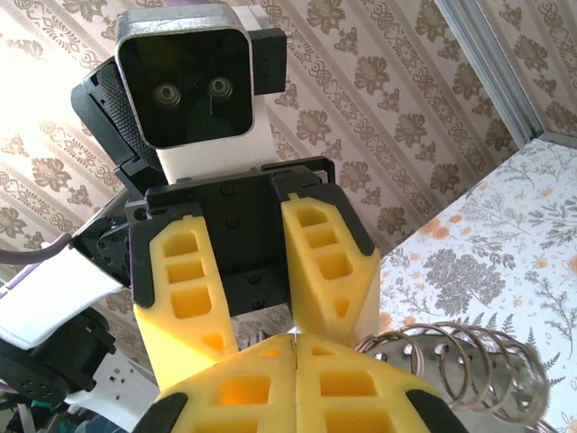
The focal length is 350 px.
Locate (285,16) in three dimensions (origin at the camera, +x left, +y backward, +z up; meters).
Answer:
(0.010, -0.597, 0.340)

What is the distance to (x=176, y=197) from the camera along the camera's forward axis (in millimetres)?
142

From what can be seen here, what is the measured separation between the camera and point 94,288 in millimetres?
288

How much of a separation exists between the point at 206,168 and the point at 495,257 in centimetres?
53.4

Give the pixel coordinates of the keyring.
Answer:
(469,361)

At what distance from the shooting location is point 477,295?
1.708ft

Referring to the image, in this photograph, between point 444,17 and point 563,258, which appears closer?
point 563,258

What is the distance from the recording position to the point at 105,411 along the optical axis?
0.42m

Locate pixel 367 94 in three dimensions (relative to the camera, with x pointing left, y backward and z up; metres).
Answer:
(-0.144, -0.662, 0.230)

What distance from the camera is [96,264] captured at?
0.870 feet

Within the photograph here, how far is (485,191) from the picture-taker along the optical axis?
657mm

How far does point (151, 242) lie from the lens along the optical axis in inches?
4.72

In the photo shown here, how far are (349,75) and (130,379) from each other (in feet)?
1.95

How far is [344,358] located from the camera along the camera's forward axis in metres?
0.07

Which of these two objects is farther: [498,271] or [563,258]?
[498,271]

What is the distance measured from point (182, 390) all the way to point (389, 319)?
59.1 centimetres

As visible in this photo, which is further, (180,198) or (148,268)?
(180,198)

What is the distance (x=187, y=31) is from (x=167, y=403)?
4.15 inches
